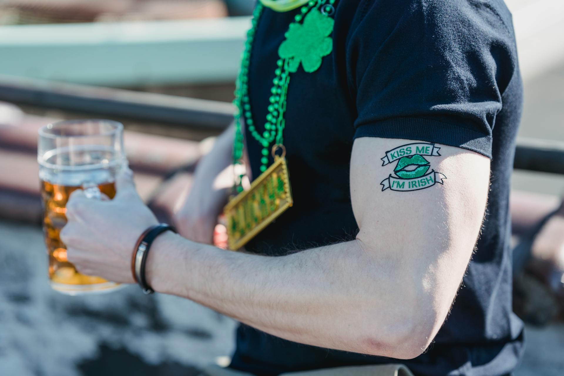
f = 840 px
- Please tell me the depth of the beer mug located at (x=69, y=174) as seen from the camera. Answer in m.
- approx. 0.962m
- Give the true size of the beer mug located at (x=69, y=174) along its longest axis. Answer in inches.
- approx. 7.9in
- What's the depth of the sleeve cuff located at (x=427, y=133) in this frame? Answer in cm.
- approx. 74.4cm
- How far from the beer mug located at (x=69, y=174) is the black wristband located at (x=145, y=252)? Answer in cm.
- approx. 14.8cm
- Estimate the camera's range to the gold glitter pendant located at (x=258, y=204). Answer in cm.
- approx. 97.2cm
